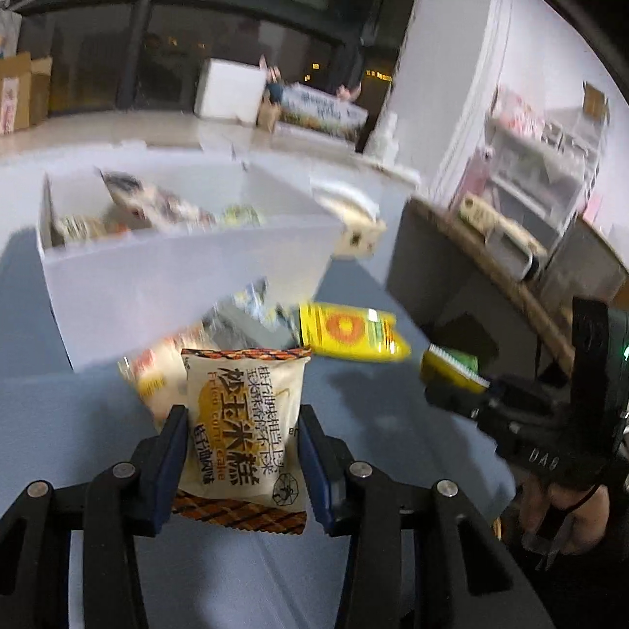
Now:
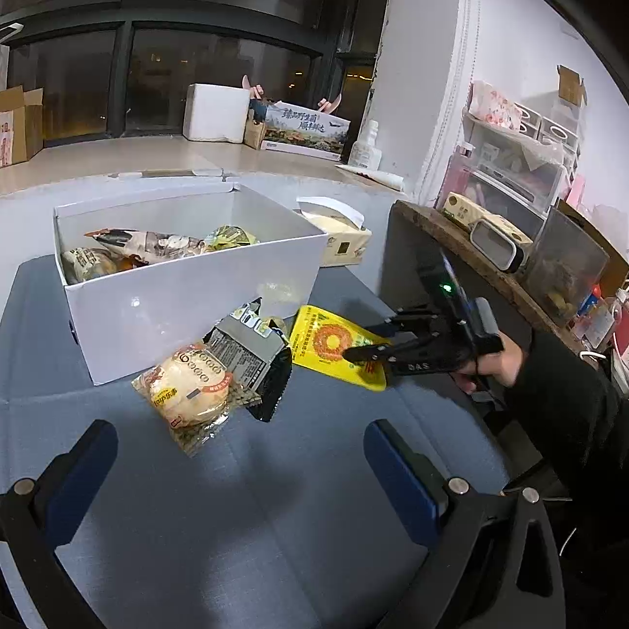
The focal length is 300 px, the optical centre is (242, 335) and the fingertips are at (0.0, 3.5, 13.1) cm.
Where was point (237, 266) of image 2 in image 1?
[241, 248]
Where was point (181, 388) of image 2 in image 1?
[172, 379]
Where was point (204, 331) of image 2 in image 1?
[202, 315]
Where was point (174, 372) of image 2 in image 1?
[165, 359]
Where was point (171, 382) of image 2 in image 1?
[161, 370]
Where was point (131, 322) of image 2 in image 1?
[119, 301]
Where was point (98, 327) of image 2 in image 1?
[81, 305]
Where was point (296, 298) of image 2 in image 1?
[305, 285]
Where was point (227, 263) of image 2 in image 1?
[233, 239]
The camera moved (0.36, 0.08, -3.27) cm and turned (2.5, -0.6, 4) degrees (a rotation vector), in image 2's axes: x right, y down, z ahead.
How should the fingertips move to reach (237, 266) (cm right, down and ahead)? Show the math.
In image 1: (241, 248)
Lens distortion: small
Corrected for the turn = (241, 248) rotated by (-2.5, 0.6, -4) degrees = (239, 262)
Disparity in y = 262 - 266 = -4 px, too small to triangulate
Depth ~ 27.6 cm
Right of the camera = (x - centre x) * depth / focal length = (237 - 242) * 27.6 / 300 = -0.5 cm
Down from the camera = (y - centre y) * depth / focal length = (266 - 335) * 27.6 / 300 = -6.3 cm
From the fingertips = (right, down, depth) - fingertips = (-0.5, -6.3, 27.6) - (0.0, 3.5, 13.1) = (-0.5, -9.8, 14.5) cm
Would closing now pinch that exact spot? no
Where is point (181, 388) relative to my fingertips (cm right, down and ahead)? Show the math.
In image 1: (172, 379)
Lens distortion: small
Corrected for the turn = (172, 379) rotated by (-2.5, 0.6, -4) degrees = (178, 397)
Disparity in y = 397 - 388 = 9 px, too small to triangulate
Depth ~ 25.8 cm
Right of the camera ~ -5.4 cm
Down from the camera ~ 4.7 cm
From the fingertips = (right, down, depth) - fingertips = (-5.4, 4.7, 25.8) - (0.0, 3.5, 13.1) = (-5.4, 1.2, 12.7) cm
Would closing now pinch that exact spot? no
